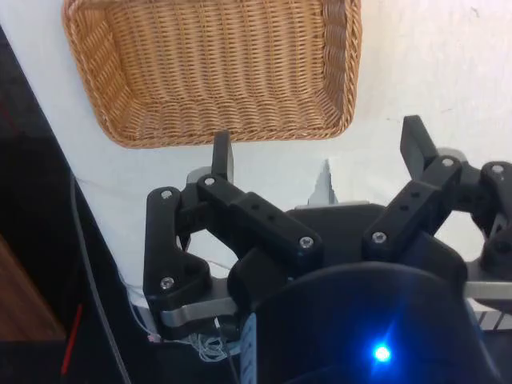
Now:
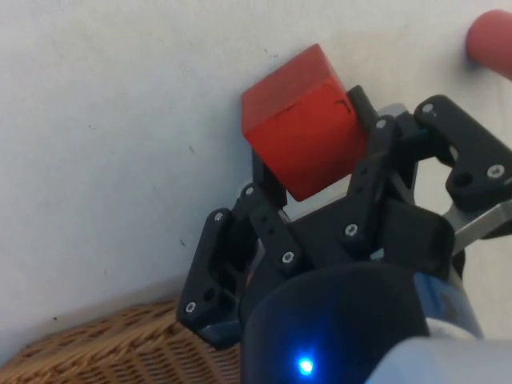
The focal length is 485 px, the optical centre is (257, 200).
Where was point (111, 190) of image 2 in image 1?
out of view
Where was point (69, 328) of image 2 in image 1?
out of view
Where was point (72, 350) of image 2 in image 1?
out of view
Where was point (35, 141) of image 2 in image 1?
out of view
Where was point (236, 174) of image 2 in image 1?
out of view
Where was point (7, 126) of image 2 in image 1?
out of view
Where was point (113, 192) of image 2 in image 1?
out of view
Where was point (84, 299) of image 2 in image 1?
out of view
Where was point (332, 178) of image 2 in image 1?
out of view
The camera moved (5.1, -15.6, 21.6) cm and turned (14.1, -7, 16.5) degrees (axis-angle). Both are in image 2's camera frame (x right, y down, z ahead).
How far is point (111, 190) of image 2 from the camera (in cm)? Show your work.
Same point in image 1: out of view, so can't triangulate
Depth by eye: about 30.1 cm
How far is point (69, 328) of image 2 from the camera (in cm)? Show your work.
Same point in image 1: out of view, so can't triangulate
Depth by eye: about 35.8 cm
